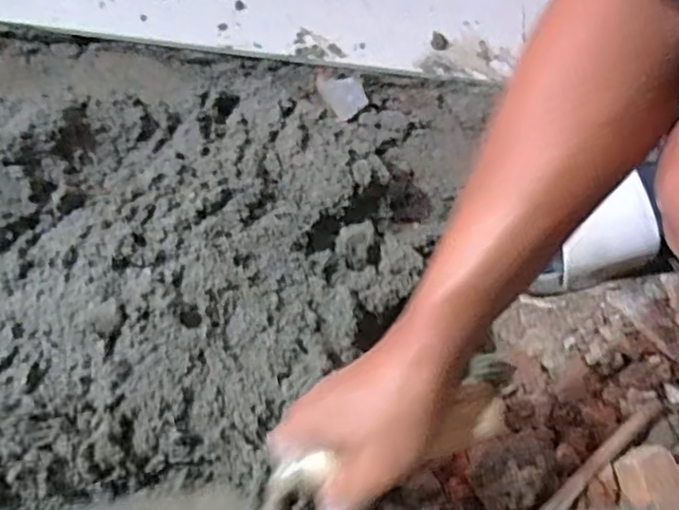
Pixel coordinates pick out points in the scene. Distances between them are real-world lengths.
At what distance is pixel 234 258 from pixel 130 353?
9.9cm

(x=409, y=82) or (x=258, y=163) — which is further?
(x=409, y=82)

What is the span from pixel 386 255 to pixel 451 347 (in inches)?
7.11

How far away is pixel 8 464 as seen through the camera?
1.243 ft

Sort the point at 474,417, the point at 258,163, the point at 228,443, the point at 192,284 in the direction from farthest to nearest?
the point at 258,163, the point at 192,284, the point at 228,443, the point at 474,417

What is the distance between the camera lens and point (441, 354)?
0.307 meters

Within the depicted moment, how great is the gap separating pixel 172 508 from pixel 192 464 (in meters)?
0.030

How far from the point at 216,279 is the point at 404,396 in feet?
0.639

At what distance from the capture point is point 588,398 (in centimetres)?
49.6

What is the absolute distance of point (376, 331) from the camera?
1.550 feet

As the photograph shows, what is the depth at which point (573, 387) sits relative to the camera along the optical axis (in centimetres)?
50.1

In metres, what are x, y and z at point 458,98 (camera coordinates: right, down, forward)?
(0.116, -0.152, 0.605)

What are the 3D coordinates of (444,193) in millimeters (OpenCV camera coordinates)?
(95, -56, 566)

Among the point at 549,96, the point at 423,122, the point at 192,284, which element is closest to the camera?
the point at 549,96

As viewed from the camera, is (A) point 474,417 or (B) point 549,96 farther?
(A) point 474,417

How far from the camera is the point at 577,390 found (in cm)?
50.0

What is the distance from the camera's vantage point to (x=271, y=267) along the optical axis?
46.4 cm

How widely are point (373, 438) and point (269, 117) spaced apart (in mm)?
335

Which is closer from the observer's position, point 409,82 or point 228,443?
point 228,443

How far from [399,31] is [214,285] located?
1.155 feet

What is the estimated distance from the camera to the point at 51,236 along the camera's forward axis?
0.520 meters

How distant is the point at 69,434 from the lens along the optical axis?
0.398m

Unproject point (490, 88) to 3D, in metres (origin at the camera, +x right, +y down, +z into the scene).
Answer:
(0.147, -0.162, 0.606)
